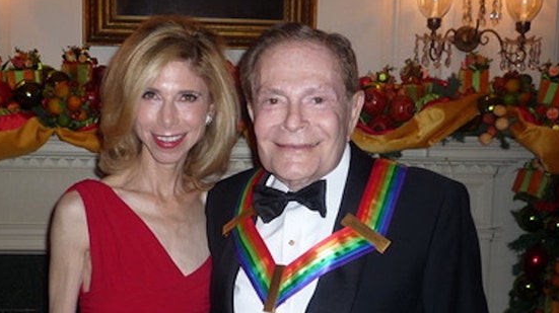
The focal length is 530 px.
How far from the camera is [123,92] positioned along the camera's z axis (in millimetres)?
1679

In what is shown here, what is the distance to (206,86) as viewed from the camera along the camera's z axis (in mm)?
1771

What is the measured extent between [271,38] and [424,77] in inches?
85.5

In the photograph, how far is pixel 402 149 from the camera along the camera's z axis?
123 inches

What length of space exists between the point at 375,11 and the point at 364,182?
2.41 metres

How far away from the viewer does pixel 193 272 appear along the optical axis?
179 cm

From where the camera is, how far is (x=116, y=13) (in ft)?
10.9

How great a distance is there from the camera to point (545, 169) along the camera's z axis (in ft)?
11.0

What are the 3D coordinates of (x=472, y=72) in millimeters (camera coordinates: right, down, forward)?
(1109, -493, 3212)

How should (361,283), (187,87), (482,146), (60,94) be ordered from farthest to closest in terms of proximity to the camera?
(482,146)
(60,94)
(187,87)
(361,283)

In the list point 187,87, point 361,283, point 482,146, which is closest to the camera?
point 361,283

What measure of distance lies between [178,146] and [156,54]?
0.31 metres

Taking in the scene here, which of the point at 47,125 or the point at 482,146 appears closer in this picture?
the point at 47,125

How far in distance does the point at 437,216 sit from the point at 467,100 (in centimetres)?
192

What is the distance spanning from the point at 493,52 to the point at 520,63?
0.22 m

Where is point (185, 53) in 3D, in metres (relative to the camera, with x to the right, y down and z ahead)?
(-0.30, -0.33, 1.68)

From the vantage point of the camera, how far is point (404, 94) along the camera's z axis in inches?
123

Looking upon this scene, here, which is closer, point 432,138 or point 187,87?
point 187,87

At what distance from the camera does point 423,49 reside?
11.8ft

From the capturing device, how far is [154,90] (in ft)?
5.51

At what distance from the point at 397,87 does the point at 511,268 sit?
1572mm

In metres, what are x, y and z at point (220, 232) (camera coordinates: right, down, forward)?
(-0.18, 0.24, 1.66)

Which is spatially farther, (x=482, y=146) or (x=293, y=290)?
(x=482, y=146)
